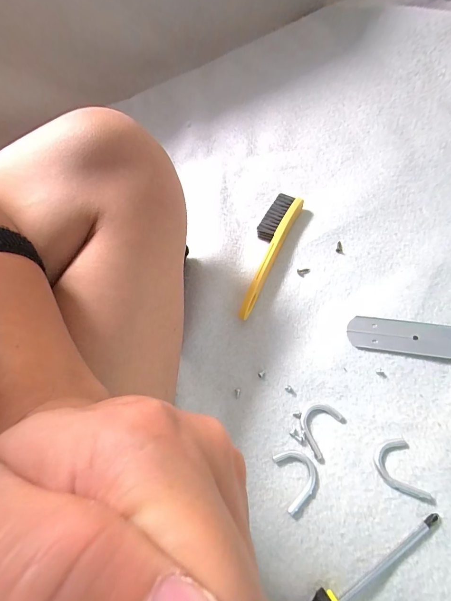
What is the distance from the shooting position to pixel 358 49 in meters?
0.54

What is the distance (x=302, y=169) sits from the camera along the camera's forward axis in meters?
0.42

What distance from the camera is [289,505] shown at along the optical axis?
238 millimetres

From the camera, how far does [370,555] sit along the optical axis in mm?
216

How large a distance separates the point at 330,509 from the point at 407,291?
0.23 m

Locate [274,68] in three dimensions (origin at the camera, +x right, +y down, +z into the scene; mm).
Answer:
(87, -400, 537)

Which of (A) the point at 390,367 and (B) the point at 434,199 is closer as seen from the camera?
(A) the point at 390,367

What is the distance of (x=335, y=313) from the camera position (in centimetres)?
31.7

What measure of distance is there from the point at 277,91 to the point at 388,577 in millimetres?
621

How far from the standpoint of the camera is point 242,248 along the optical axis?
364 millimetres

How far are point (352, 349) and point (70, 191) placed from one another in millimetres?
276

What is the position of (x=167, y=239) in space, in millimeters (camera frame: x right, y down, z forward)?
(-45, -47, 241)

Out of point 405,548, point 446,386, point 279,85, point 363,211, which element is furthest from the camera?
point 279,85

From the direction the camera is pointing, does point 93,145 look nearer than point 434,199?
Yes

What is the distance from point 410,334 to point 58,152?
33.7 cm

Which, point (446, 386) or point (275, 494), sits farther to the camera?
point (446, 386)

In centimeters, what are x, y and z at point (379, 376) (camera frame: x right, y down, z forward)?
(14.6, 7.3, 28.1)

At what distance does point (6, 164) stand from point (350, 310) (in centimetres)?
31.9

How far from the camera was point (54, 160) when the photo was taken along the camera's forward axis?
215 mm

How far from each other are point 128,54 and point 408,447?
0.72 meters

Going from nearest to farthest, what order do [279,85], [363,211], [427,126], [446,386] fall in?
[446,386]
[363,211]
[427,126]
[279,85]

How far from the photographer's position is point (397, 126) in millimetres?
440

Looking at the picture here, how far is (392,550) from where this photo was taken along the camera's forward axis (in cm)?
21.5
